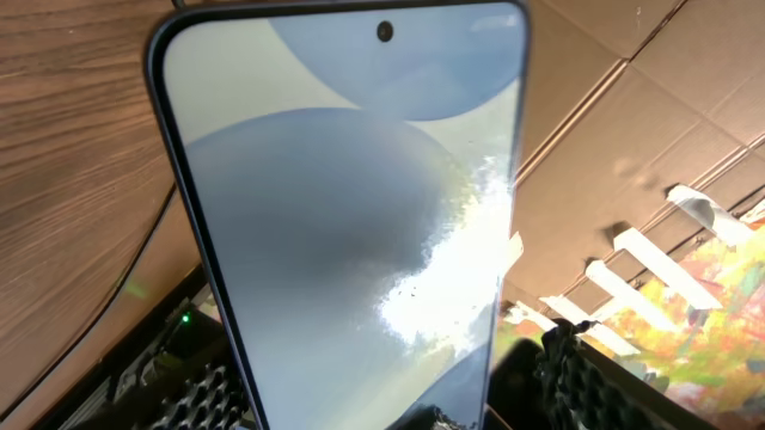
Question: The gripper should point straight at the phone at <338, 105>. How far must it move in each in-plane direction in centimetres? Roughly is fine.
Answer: Left 1 cm, up 6 cm

